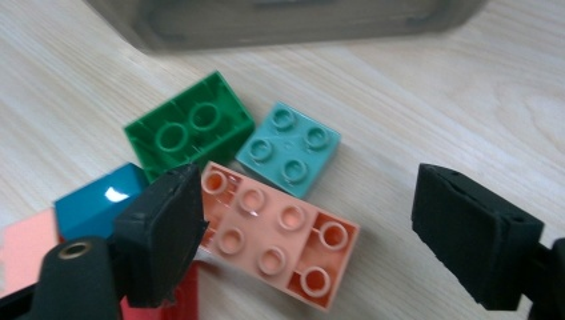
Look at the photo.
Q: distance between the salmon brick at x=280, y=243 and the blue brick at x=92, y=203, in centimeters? Somewhere around 6.9 centimeters.
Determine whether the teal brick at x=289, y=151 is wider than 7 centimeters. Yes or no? no
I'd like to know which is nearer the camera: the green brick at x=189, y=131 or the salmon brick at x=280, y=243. The closer one is the salmon brick.
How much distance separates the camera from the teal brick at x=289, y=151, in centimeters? Maybe 11.7 centimeters.
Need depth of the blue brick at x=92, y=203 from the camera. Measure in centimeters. That's 10.4 centimeters.
